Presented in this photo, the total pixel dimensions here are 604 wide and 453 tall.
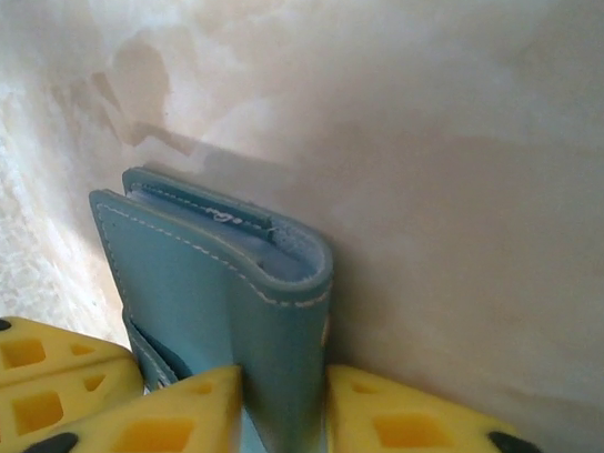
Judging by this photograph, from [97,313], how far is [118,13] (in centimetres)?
15.2

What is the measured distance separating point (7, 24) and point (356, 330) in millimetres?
165

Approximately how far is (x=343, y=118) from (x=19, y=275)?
325 mm

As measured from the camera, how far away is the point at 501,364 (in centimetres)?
6.8

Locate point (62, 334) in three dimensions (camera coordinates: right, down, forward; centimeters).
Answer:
(-6.9, 3.1, 12.2)

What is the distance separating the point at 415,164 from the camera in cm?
6.5

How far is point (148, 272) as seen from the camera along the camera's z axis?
0.100 metres

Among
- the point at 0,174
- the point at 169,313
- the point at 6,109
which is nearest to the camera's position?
the point at 169,313

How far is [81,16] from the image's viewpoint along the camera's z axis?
114 millimetres

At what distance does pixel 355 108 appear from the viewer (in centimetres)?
6.8

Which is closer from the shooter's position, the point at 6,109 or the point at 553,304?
the point at 553,304

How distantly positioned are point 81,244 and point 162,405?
0.449ft

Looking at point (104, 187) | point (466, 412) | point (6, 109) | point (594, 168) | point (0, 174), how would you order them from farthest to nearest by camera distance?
point (0, 174)
point (6, 109)
point (104, 187)
point (466, 412)
point (594, 168)

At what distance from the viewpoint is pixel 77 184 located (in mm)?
162

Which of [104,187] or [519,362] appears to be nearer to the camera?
[519,362]

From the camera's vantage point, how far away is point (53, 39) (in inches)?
5.12

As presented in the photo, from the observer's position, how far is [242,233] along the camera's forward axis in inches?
3.47

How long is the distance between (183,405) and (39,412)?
0.184 feet

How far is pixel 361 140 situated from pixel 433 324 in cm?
3.3

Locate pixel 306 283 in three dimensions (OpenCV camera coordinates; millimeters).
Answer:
(1, 9, 70)

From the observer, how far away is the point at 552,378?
6.3 cm

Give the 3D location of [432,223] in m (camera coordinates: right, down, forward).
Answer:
(0.019, 0.000, 0.066)

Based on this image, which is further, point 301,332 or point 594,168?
point 301,332
